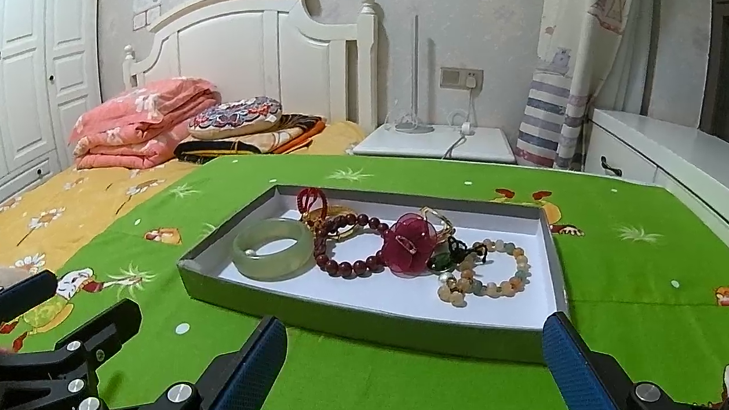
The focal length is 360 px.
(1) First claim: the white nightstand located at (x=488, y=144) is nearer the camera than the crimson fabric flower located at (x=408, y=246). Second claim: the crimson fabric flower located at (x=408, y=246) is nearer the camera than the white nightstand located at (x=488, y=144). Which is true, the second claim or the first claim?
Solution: the second claim
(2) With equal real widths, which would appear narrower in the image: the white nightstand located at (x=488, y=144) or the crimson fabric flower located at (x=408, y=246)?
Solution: the white nightstand
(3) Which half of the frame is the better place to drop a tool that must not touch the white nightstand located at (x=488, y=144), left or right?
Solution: left
